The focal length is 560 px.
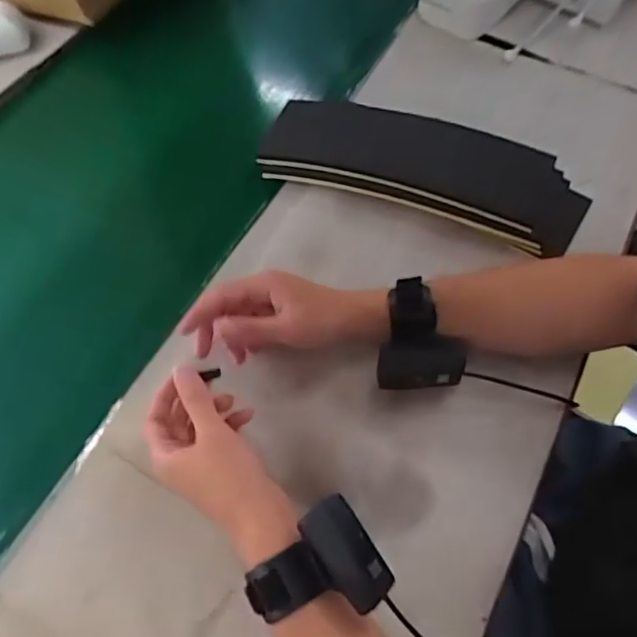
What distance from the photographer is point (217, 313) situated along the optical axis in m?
0.463

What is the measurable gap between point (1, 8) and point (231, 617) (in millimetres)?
763

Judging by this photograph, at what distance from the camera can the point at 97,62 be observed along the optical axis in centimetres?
77.9

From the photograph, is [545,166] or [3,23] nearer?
[545,166]

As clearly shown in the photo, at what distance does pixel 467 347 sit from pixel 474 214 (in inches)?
5.72

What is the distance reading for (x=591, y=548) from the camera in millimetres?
495

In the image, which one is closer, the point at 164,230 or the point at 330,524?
the point at 330,524

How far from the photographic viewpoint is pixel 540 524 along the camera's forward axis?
51.5 cm

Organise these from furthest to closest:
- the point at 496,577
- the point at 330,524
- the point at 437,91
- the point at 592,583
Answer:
the point at 437,91, the point at 592,583, the point at 496,577, the point at 330,524

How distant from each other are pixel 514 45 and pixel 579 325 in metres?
0.396

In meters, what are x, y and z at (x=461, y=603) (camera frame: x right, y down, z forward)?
(0.106, 0.210, 0.415)

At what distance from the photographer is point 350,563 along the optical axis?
35.5 centimetres

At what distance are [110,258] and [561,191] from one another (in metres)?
0.583

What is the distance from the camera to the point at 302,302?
0.459 metres

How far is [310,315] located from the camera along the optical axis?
18.17 inches

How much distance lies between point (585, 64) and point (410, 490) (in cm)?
56.3

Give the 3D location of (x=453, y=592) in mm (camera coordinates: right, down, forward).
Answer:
(101, 204, 420)

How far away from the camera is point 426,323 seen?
1.538ft

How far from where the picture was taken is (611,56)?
675 mm

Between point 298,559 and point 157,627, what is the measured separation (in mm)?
128

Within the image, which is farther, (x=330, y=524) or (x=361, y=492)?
(x=361, y=492)

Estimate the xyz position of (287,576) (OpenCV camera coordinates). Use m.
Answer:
(-0.020, 0.164, 0.357)

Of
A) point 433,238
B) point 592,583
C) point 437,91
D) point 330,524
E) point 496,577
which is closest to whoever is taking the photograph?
point 330,524
